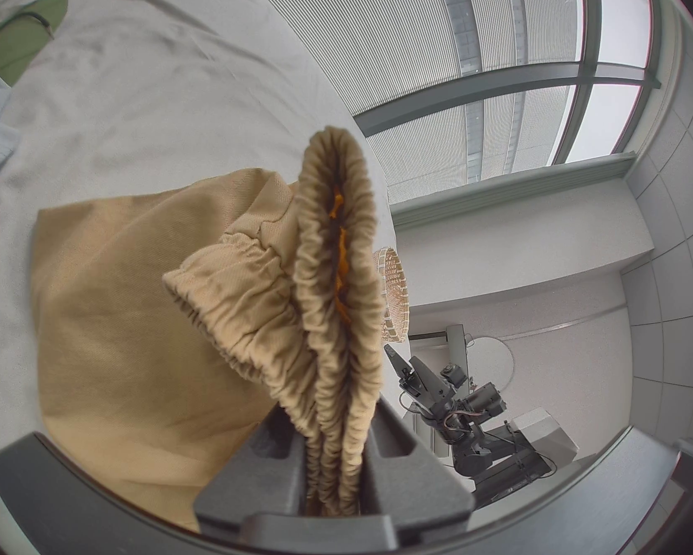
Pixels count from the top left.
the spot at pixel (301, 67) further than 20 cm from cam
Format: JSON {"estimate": true}
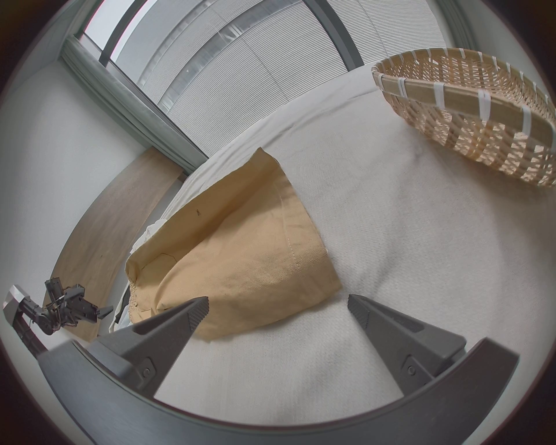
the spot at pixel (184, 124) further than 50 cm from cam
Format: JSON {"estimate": true}
